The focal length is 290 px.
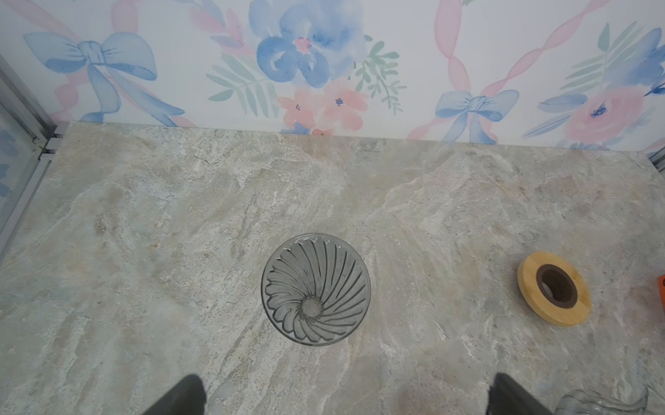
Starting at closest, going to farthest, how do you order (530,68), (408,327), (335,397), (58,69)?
(335,397) < (408,327) < (58,69) < (530,68)

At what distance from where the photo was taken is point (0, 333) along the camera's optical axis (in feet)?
1.036

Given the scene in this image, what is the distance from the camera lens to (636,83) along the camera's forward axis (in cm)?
49.4

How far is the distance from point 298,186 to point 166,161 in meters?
0.195

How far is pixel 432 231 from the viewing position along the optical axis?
17.56 inches

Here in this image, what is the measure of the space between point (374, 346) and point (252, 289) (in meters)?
0.164

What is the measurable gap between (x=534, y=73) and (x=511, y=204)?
0.202 m

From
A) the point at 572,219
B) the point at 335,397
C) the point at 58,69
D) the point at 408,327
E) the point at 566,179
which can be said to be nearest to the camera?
the point at 335,397

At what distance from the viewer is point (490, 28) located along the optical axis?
41.2 centimetres

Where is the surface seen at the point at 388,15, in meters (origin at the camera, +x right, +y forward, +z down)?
(0.075, 0.392, -0.234)

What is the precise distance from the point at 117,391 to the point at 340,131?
0.443m

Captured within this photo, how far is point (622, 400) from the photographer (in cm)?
34.9

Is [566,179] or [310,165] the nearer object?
[310,165]

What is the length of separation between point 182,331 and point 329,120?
1.187 ft

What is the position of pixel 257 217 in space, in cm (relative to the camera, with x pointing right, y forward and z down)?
(-10.4, 42.2, 1.4)

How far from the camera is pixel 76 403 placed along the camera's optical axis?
29.1 centimetres

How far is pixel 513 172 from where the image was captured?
53.9 cm

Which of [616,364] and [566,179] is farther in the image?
[566,179]

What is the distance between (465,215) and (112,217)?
0.505 metres

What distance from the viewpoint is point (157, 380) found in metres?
0.308

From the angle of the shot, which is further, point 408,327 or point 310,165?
point 310,165

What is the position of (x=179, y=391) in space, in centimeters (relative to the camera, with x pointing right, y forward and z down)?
(-4.3, 8.4, 4.9)

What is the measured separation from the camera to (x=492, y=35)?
1.376 ft
